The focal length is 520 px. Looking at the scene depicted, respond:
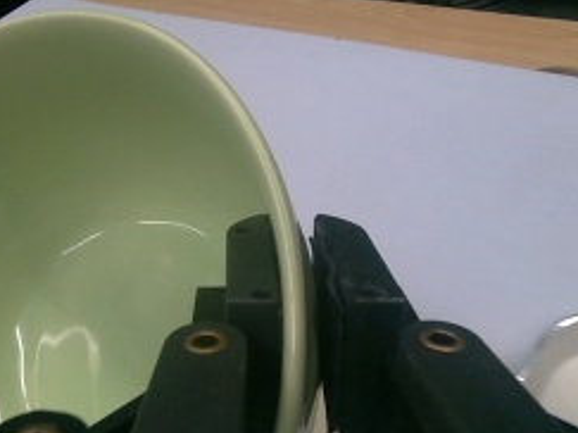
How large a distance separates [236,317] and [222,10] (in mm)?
491

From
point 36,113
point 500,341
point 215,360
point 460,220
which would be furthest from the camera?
point 460,220

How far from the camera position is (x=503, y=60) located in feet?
1.245

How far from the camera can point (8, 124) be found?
154mm

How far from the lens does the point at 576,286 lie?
0.232m

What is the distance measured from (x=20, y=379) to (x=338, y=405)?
13.0cm

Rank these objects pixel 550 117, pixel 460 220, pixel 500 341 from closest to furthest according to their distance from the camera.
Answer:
1. pixel 500 341
2. pixel 460 220
3. pixel 550 117

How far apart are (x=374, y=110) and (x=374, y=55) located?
6.2 cm

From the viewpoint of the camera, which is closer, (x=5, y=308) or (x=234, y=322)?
(x=234, y=322)

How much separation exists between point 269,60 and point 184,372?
361mm

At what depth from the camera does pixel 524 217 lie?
26.1 cm

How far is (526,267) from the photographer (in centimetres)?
24.2

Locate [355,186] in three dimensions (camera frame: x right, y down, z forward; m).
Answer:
(0.036, -0.016, 0.293)

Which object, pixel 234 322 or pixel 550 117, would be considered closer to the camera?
pixel 234 322

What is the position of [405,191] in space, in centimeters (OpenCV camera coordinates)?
(6.2, -1.3, 28.4)

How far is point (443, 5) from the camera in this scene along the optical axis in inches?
65.51

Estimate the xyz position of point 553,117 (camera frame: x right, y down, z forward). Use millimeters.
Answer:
(148, -55, 304)

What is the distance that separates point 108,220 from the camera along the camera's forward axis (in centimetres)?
17.1

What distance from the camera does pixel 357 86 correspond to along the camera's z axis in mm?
354

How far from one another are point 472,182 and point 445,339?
0.743ft

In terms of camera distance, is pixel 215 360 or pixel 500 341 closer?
pixel 215 360

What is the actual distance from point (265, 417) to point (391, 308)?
0.024m

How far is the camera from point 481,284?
0.786 feet
